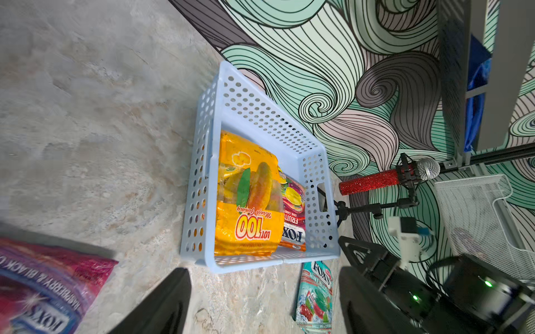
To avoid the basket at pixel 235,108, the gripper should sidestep right.
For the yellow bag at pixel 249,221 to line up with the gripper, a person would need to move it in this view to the right.
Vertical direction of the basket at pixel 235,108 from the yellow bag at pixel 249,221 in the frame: up
